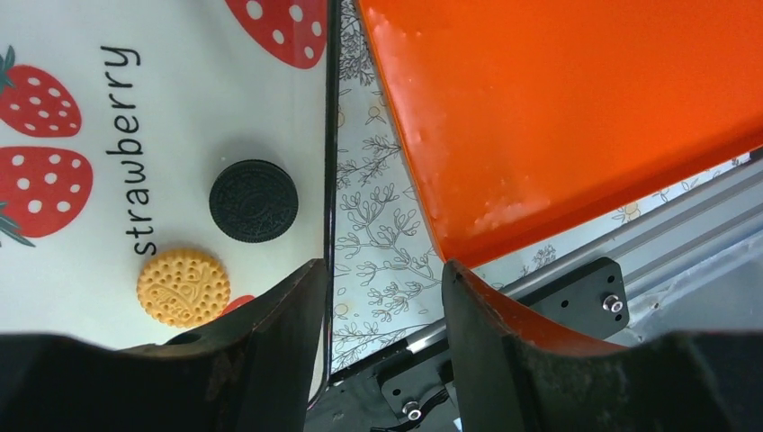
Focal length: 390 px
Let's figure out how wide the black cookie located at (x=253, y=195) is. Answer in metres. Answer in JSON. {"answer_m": 0.046}
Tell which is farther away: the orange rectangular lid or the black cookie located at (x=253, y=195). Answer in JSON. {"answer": "orange rectangular lid"}
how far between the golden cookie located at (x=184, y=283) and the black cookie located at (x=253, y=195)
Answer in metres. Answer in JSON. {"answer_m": 0.063}
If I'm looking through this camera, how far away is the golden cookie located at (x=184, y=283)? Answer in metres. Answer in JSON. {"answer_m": 0.214}
